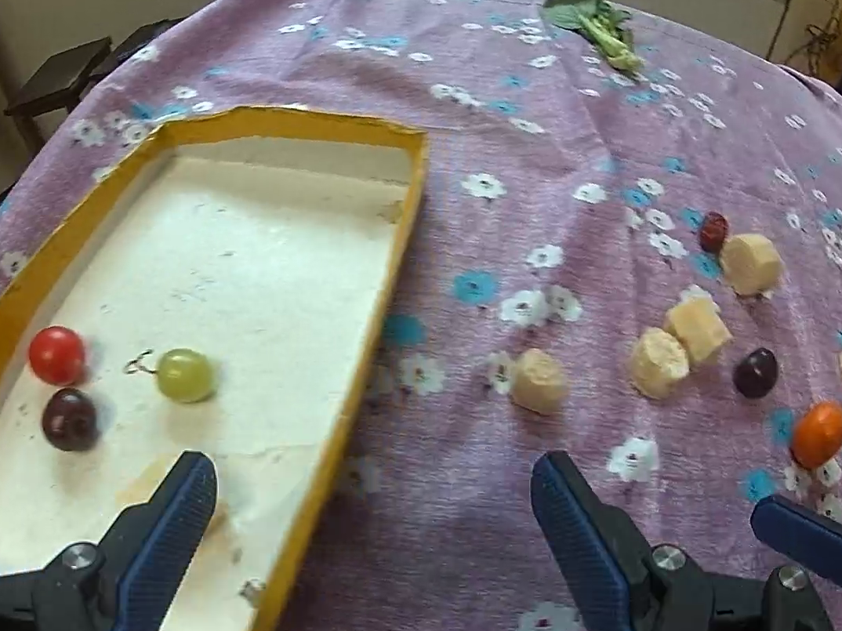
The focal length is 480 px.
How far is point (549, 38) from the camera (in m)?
0.41
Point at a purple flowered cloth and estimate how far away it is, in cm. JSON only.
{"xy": [536, 142], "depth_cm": 29.9}
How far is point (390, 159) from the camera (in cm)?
26.7
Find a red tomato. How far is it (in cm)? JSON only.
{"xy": [56, 355], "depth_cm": 19.5}
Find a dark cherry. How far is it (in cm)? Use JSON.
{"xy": [70, 418], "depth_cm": 18.0}
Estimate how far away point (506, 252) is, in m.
0.25
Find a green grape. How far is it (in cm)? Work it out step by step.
Position in the image: (185, 375)
Endpoints: (185, 349), (185, 404)
Apparent size = 404 - 349 = 55 px
Actual size: about 2.4 cm
Depth = focal length * actual size / apparent size = 480 * 2.4 / 55 = 20.9 cm
